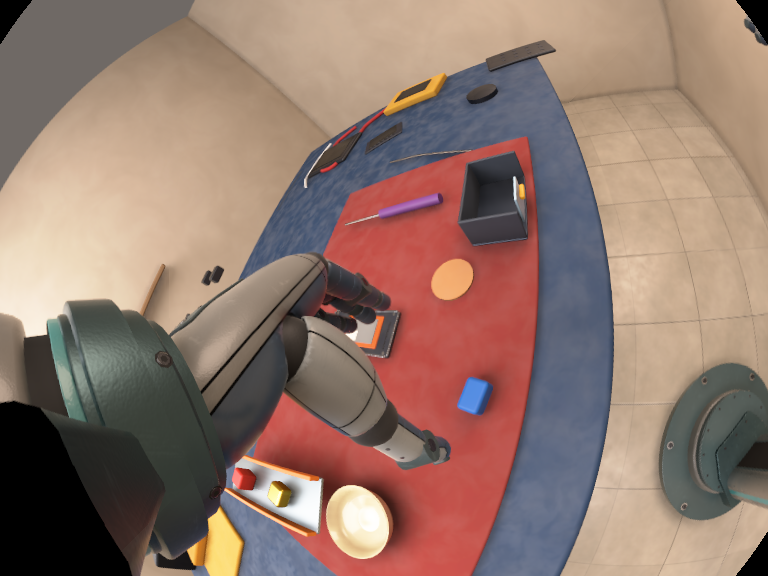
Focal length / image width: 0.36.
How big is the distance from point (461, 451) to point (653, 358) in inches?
36.66

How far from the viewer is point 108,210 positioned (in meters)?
1.02

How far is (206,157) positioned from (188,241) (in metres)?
0.64

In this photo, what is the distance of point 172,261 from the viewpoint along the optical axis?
1.38 metres

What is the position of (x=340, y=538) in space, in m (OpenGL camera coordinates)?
(-0.061, -0.349, -0.265)

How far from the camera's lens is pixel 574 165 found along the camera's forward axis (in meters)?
0.35

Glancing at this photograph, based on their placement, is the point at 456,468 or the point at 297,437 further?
the point at 297,437

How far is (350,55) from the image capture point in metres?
1.56

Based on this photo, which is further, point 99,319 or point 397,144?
point 397,144

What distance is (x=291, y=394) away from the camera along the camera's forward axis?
8.0 centimetres

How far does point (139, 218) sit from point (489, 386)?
1.97 meters

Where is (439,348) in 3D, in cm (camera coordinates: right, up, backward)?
(7.6, -8.3, -36.5)

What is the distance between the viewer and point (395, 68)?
160.7cm

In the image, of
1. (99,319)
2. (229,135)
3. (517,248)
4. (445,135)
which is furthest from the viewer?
(229,135)

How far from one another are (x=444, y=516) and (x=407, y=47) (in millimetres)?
2310

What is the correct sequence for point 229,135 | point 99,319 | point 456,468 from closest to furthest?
point 99,319, point 456,468, point 229,135

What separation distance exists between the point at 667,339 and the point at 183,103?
3.04 m

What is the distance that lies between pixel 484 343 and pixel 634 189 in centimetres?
134.5

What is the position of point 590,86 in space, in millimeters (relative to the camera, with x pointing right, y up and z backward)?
(1465, 1430, -1167)

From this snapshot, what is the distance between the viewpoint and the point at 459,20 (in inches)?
44.29

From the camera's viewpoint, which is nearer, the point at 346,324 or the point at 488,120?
the point at 346,324

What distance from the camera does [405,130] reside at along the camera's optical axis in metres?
0.80

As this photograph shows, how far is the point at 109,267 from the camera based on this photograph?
3.433 ft
